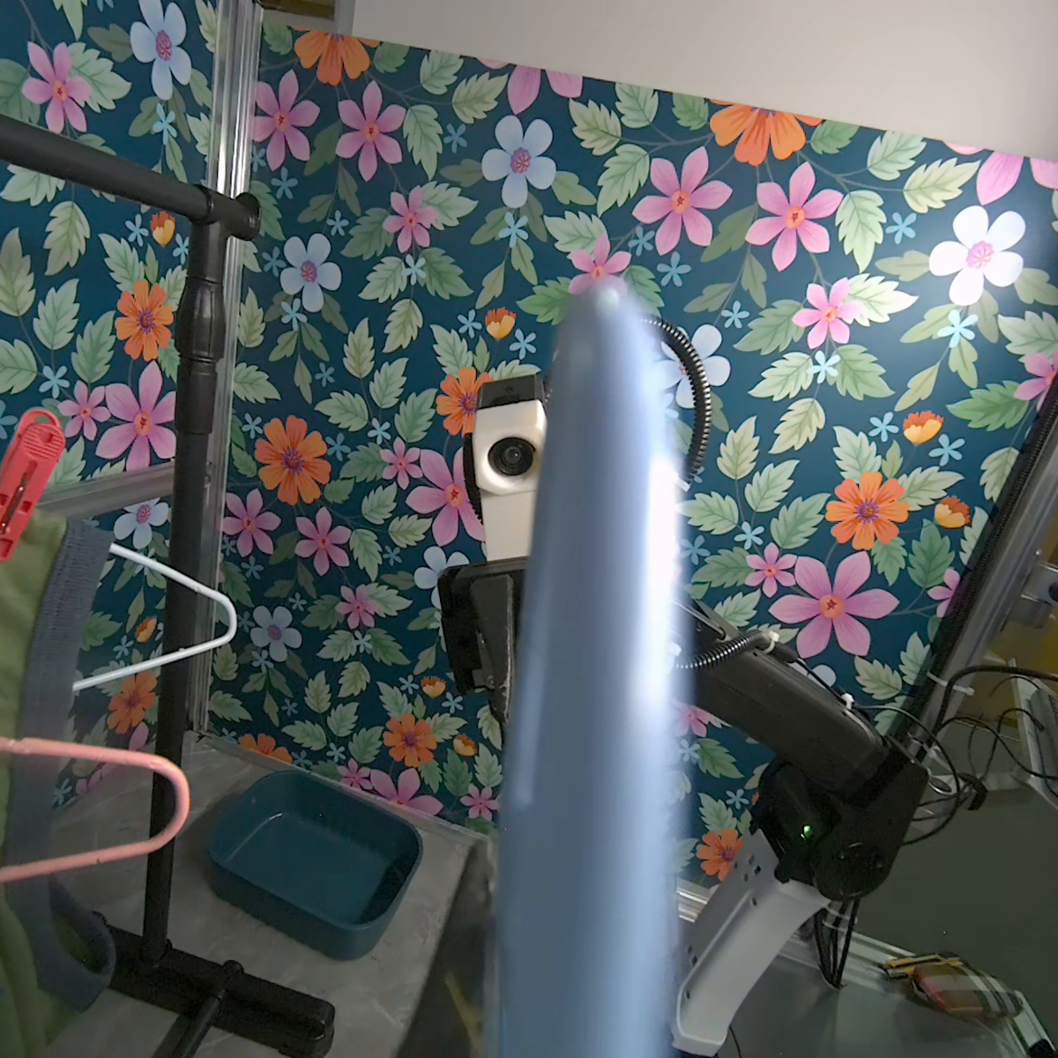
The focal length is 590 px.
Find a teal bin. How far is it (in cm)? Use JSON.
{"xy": [315, 857], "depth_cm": 78.5}
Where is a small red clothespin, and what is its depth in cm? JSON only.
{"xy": [38, 443], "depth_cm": 22.2}
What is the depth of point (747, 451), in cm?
71.9
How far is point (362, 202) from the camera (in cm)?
74.2
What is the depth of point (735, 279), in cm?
67.2
